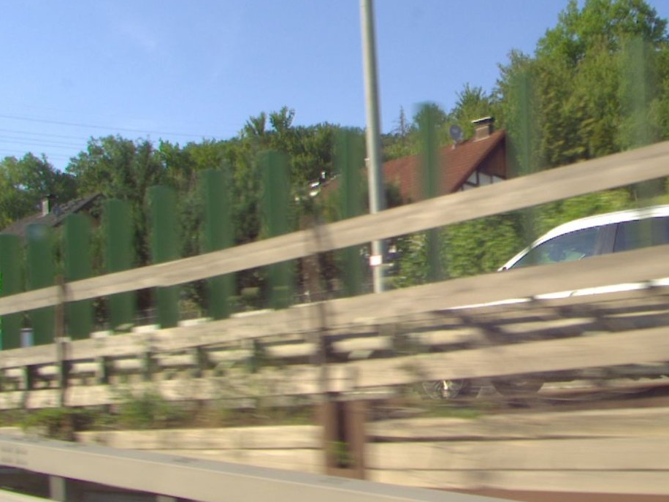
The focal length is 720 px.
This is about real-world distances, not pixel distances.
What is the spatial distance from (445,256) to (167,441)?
2216mm

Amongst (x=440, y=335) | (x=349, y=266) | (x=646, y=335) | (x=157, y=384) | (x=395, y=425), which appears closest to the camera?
(x=646, y=335)

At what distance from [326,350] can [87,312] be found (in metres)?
3.30

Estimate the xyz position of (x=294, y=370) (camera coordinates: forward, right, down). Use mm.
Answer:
(5229, -277, 824)

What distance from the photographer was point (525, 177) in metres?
3.78

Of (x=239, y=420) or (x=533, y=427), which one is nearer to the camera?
(x=533, y=427)

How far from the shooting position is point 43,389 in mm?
6449

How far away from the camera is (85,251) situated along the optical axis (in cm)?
715

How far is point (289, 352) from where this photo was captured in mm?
5178

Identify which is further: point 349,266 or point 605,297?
point 349,266

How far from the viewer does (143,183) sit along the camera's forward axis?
3035cm

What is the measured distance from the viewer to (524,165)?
379 centimetres

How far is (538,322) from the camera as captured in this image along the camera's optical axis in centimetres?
384

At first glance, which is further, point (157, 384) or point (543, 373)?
point (157, 384)

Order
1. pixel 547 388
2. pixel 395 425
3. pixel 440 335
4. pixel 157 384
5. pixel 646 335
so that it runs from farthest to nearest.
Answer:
pixel 157 384
pixel 440 335
pixel 395 425
pixel 547 388
pixel 646 335

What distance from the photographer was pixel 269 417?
450 centimetres

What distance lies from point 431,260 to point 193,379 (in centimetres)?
192

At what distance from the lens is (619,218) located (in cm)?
597

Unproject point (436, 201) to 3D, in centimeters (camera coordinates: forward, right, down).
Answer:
(425, 60, -28)

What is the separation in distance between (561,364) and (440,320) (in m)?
1.02

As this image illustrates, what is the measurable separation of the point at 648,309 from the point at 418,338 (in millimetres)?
1471

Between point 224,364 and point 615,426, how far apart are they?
2.64m

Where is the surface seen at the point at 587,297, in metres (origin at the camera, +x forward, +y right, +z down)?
(3.52, 1.29, 0.22)
